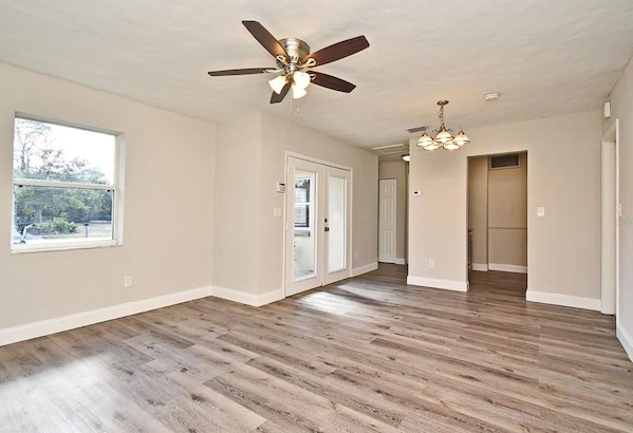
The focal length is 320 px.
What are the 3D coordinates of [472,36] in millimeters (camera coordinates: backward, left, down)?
(-2421, -1183, -1363)

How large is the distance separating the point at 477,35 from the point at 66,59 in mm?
3464

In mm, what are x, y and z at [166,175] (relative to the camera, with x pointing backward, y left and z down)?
(-4155, 1976, -534)

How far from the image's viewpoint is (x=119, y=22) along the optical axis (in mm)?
2286

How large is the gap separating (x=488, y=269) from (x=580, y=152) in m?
3.52

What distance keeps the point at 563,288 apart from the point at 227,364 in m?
4.43

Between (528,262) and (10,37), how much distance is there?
6193 millimetres

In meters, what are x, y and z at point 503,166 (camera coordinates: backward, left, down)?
(-7.03, -4.14, -1.11)

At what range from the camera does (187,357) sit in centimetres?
267

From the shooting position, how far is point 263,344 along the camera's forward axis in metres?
2.94

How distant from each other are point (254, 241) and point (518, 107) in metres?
3.77

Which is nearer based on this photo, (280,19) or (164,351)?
(280,19)

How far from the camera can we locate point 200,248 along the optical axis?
4.59 meters

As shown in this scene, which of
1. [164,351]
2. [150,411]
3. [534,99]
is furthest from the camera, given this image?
[534,99]

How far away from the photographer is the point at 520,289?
5.14 metres

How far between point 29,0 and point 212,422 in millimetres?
2910

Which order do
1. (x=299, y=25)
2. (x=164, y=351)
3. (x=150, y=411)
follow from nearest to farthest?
(x=150, y=411) → (x=299, y=25) → (x=164, y=351)

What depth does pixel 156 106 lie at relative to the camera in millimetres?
3980

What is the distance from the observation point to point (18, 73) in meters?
2.97

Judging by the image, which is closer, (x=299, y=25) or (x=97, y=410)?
(x=97, y=410)

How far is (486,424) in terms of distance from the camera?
6.02 feet

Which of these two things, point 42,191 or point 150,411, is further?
point 42,191

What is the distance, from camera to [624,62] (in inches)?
111
